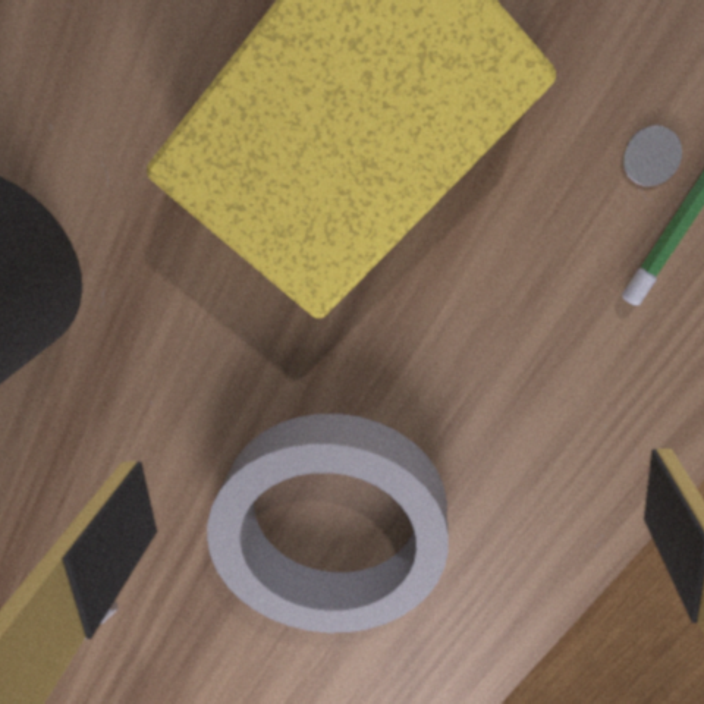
- How far do the fingertips need to slide left or right to match up with the roll of tape at x=316, y=588? (Unit: mm)
= left by 50
- In end-effector terms, how much left/right and up/down until the tool tip points at the sponge at x=346, y=131? (Unit: mm)
= left by 19; up by 67
- Aligning with the coin at x=651, y=156. Lateral correction? Vertical correction? (Unit: mm)
= right by 87; up by 55
- Tell me the up/down offset of the roll of tape at x=316, y=588 relative to the end effector's line of sight in the wrist image. (Unit: mm)
= down by 141
